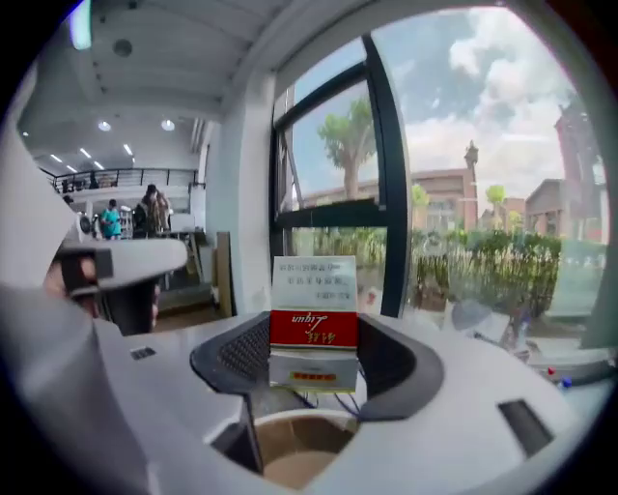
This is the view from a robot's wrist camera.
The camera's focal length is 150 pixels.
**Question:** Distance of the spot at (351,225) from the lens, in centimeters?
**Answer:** I'd estimate 67.0 cm.

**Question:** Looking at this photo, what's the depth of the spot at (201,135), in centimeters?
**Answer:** I'd say 413.0 cm.

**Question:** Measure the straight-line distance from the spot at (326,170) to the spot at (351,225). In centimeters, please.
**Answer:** Around 38.7 cm.

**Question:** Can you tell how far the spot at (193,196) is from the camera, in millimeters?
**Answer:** Its depth is about 3980 mm.

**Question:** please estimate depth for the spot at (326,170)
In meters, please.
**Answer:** It's 0.807 m away.

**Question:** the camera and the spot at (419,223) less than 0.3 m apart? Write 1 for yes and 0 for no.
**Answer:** 0

